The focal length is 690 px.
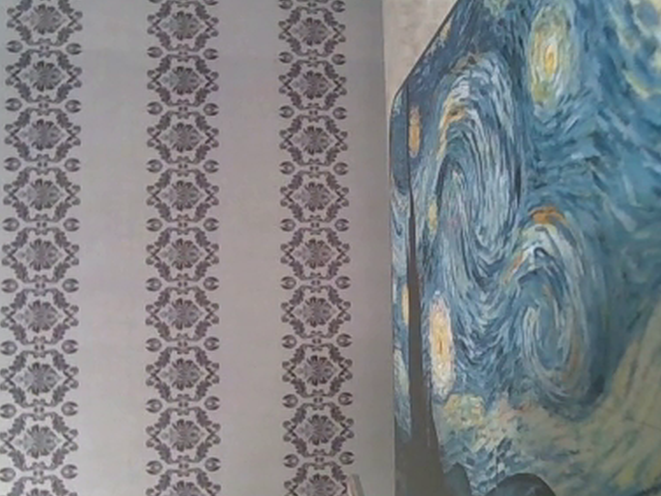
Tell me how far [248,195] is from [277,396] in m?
0.207

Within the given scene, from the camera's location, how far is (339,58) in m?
0.747

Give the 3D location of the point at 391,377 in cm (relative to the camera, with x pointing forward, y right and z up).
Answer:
(69.8, 6.3, -13.3)

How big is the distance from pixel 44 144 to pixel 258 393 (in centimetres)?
32.4

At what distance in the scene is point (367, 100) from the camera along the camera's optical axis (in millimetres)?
742

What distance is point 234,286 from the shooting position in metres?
0.705

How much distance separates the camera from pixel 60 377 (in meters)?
0.679

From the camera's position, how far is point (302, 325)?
703 millimetres

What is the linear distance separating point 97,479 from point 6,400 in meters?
0.114

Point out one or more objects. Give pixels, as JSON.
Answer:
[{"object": "box lid", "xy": [651, 214]}]

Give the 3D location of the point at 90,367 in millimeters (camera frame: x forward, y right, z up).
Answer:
(682, -232, -117)

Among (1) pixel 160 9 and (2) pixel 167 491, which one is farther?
(1) pixel 160 9

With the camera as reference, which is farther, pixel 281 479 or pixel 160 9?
pixel 160 9

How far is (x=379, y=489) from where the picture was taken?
26.77 inches

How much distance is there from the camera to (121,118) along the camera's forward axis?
2.362 ft

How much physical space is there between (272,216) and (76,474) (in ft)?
1.030

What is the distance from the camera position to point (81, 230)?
701mm
